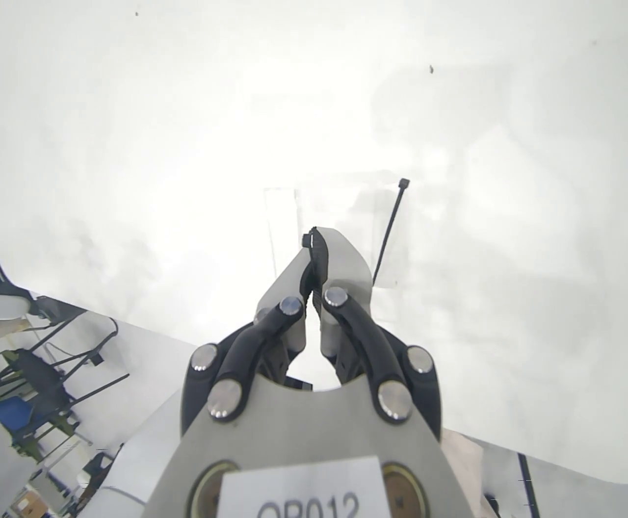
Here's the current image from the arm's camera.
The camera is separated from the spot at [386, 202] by 16.7 cm.
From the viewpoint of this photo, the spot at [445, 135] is 14.3 cm away.
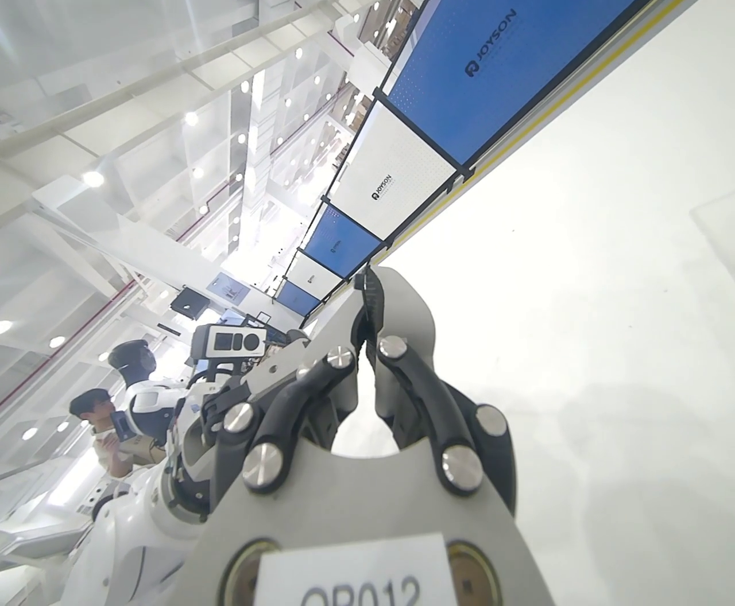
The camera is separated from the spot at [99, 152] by 249.1 cm.
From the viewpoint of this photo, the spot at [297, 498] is 5.3 cm away.
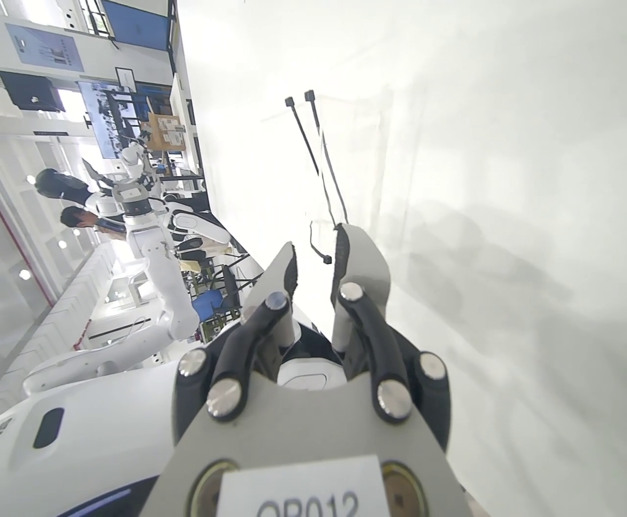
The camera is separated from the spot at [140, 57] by 337.6 cm.
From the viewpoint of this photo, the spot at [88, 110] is 315.6 cm away.
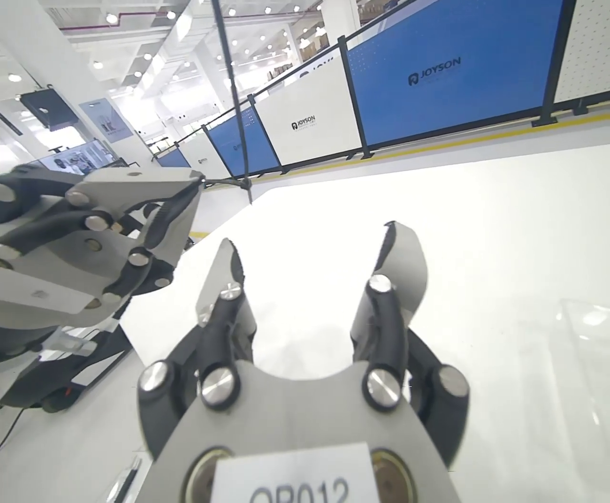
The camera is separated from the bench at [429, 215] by 34.9 cm.
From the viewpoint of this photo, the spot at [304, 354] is 24.2 cm away.
